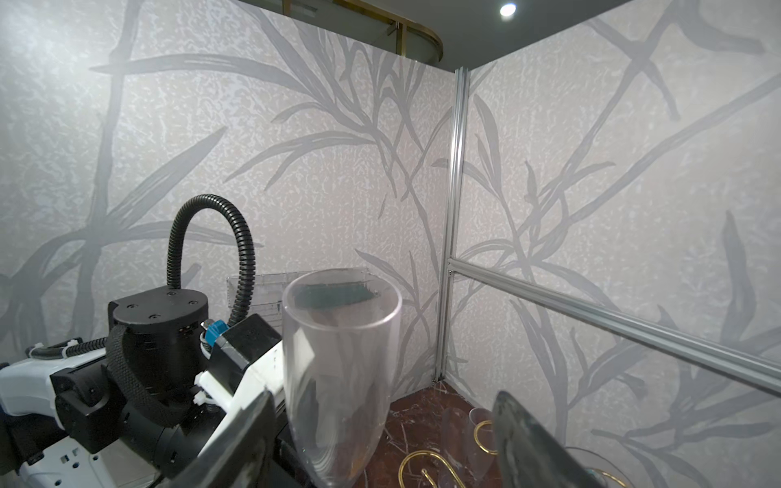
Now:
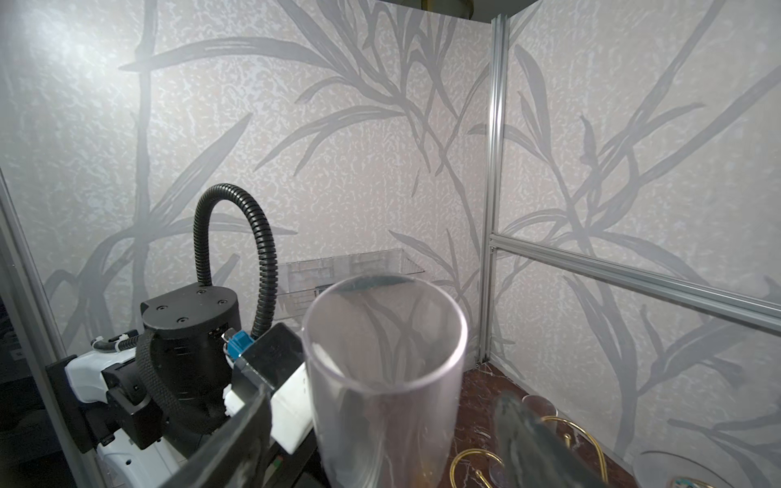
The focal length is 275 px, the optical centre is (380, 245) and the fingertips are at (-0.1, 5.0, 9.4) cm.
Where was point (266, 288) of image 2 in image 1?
[244, 285]
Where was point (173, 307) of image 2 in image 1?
[144, 305]
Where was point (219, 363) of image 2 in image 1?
[187, 358]
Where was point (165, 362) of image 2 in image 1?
[135, 356]
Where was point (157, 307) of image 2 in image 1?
[127, 305]
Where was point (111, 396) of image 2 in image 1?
[62, 399]
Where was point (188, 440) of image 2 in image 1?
[147, 438]
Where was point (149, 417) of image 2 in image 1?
[105, 418]
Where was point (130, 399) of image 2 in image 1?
[85, 402]
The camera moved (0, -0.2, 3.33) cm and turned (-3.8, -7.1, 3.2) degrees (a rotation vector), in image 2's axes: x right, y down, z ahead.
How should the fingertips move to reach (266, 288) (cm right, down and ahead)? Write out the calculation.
In image 1: (244, 285)
Lens distortion: small
With the camera's turn undone = (244, 285) rotated by (3.8, 7.1, -3.2) degrees = (287, 271)
Parallax in x = 287 − 266 = 21 px
Pixels from centre = 287 − 380 = -93 px
Depth = (focal length × move right − pixels from centre × move ahead) / parallax = (275 × 0 − (-93) × 3.33) / 21 = (0 − (-309.69)) / 21 = 309.69 / 21 = 14.7 cm
Right of the camera = (x − centre x) × depth / focal length = (266 − 380) × 14.7 / 275 = -6.1 cm
Down from the camera = (y − centre y) × depth / focal length = (288 − 245) × 14.7 / 275 = 2.3 cm
Offset = (right, down, depth) − fingertips = (-6.1, 2.3, 14.7) − (-0.1, 5.0, 9.4) = (-6.0, -2.7, 5.3) cm
Between the fingers? no
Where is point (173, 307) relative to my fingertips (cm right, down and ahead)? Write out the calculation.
In image 1: (144, 305)
Lens distortion: small
With the camera's turn undone = (144, 305) rotated by (3.8, 7.1, -3.2) degrees = (203, 293)
Parallax in x = 203 − 173 = 30 px
Pixels from centre = 203 − 380 = -177 px
Depth = (focal length × move right − pixels from centre × move ahead) / parallax = (275 × 0 − (-177) × 3.33) / 30 = (0 − (-589.41)) / 30 = 589.41 / 30 = 19.6 cm
Right of the camera ≈ -14.7 cm
Down from the camera ≈ 4.1 cm
Offset = (right, down, depth) − fingertips = (-14.7, 4.1, 19.6) − (-0.1, 5.0, 9.4) = (-14.6, -0.9, 10.2) cm
Between the fingers? no
